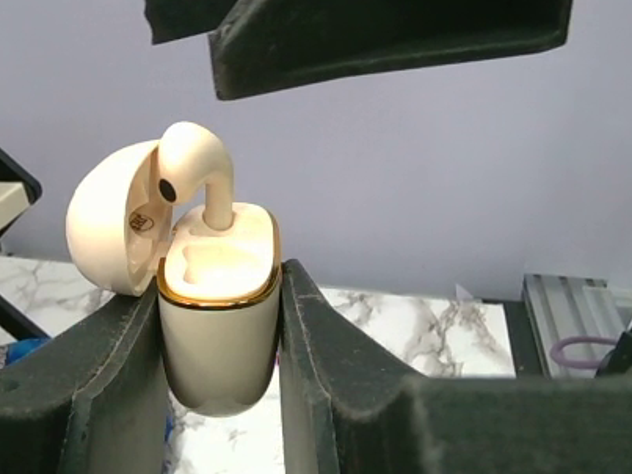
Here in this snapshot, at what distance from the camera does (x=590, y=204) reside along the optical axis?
0.73m

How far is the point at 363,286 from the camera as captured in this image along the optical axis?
824 mm

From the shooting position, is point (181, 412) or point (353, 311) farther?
point (353, 311)

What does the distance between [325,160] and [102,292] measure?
32.5 cm

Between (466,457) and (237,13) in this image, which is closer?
(466,457)

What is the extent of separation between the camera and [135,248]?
108mm

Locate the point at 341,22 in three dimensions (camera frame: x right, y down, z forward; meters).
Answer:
(0.005, -0.047, 0.134)

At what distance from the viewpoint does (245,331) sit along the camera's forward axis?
0.11 metres

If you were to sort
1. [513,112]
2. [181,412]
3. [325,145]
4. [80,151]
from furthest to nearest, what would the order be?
[80,151] > [325,145] > [513,112] > [181,412]

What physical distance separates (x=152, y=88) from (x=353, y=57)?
2.118 ft

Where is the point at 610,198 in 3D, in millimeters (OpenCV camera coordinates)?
(329, -45, 723)

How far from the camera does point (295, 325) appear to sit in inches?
4.05

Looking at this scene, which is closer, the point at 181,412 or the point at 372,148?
the point at 181,412

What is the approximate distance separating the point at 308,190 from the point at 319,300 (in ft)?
2.15

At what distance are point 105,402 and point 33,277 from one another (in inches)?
31.52

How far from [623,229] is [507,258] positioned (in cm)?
12.9

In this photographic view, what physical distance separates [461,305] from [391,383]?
689mm

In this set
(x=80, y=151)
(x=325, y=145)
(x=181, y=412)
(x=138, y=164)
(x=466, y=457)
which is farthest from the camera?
(x=80, y=151)

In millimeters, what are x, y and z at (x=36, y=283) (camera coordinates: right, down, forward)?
(-367, 61, 778)

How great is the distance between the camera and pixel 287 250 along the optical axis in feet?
2.67

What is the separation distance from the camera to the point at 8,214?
1.563ft

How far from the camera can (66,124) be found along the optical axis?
2.536ft

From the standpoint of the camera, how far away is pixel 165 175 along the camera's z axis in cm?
12.1
